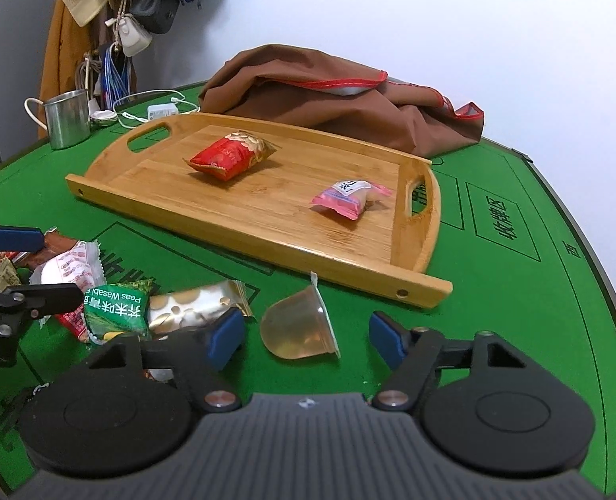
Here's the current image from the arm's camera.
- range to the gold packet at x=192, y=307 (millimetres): 165
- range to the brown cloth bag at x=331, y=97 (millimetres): 376
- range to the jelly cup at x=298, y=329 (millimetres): 151
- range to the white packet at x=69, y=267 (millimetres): 149
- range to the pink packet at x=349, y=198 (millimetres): 248
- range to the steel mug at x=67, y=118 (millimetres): 339
